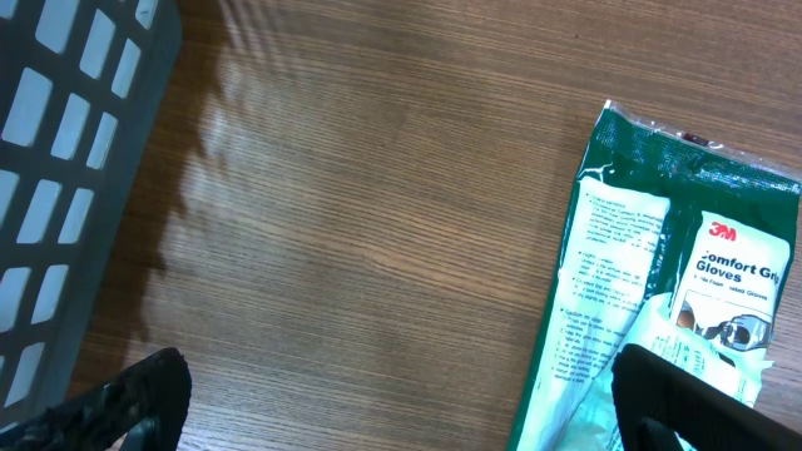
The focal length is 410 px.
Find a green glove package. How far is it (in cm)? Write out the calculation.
Pixel: (681, 232)
Opposite edges: (555, 274), (771, 329)
Apparent size = √((771 - 555)² + (329 - 274)²) = 223 px
Actual size ≈ 12.8 cm
Distance = focal length × actual size / apparent size = 410 × 12.8 / 223 = 23.5 cm
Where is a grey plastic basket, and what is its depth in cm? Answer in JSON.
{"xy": [88, 49], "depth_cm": 16.5}
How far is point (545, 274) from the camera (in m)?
0.241
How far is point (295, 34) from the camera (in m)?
0.249
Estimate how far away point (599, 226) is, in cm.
23.1
